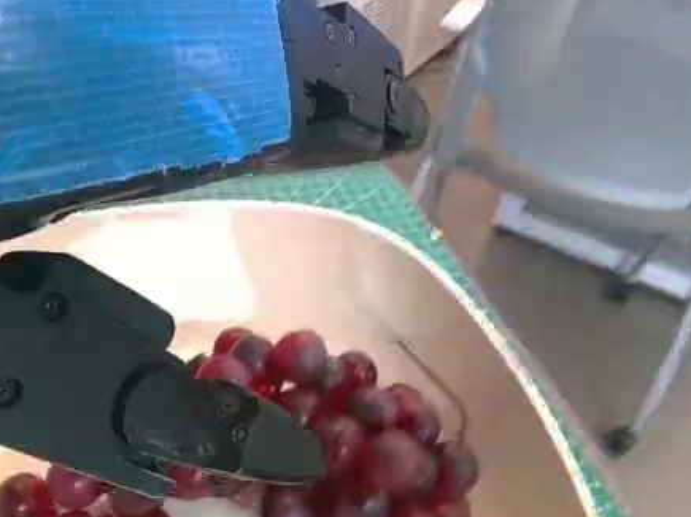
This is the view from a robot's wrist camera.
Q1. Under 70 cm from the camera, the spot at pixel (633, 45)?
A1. No

